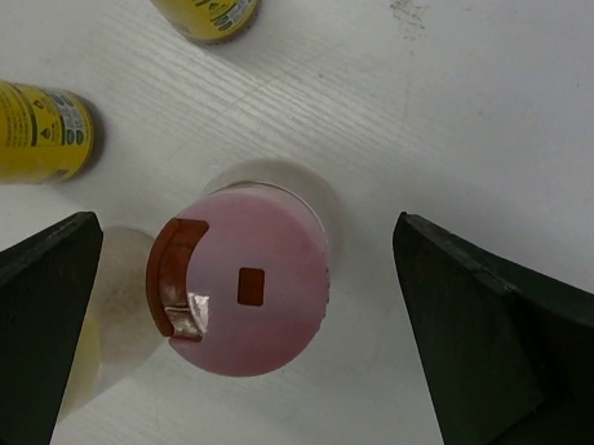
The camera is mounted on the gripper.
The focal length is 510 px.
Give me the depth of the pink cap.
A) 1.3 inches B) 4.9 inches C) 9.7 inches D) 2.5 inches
B
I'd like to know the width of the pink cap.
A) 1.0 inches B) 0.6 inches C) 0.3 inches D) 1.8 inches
D
